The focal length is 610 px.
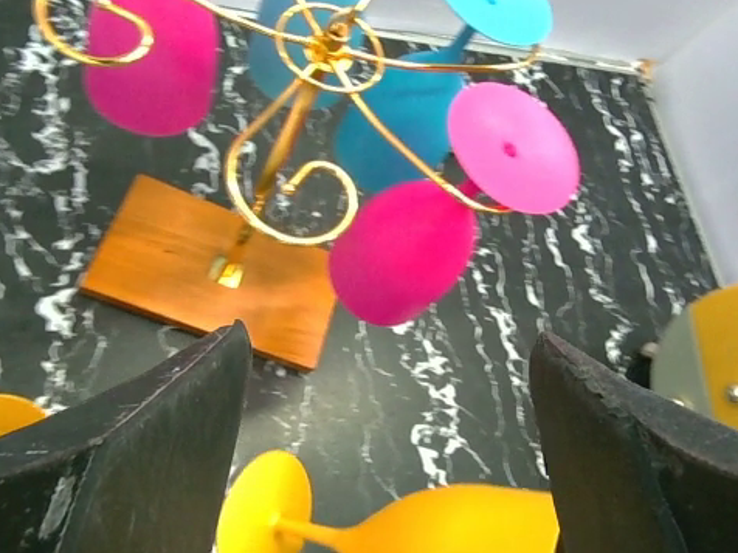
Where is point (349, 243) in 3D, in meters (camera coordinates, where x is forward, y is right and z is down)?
(0.387, -0.012, -0.021)

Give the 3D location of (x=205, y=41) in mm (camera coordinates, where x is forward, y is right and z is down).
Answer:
(365, -99, -143)

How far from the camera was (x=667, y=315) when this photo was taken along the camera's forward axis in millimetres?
787

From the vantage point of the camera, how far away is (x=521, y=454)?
2.069ft

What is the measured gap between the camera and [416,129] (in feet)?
1.296

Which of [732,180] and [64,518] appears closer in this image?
[64,518]

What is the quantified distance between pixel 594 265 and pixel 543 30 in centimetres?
48.6

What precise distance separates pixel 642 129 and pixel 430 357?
1.815ft

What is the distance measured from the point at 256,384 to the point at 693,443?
504 mm

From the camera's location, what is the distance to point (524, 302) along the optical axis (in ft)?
2.306

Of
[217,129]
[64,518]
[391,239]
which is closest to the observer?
[64,518]

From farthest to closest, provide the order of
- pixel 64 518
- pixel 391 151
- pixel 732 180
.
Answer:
1. pixel 732 180
2. pixel 391 151
3. pixel 64 518

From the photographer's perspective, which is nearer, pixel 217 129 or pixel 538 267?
pixel 217 129

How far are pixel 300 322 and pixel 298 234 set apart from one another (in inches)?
4.03

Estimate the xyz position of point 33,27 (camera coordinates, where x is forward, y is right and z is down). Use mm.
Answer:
(593, -328, -244)

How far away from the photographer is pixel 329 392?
576mm

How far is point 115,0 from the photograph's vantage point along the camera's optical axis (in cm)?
34.1

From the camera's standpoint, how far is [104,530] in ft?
0.258

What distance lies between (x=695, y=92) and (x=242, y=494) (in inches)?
37.11

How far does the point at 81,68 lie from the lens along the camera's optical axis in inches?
23.52

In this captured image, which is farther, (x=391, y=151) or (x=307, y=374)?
(x=307, y=374)

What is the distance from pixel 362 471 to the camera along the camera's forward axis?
561mm

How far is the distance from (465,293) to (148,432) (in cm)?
60.1
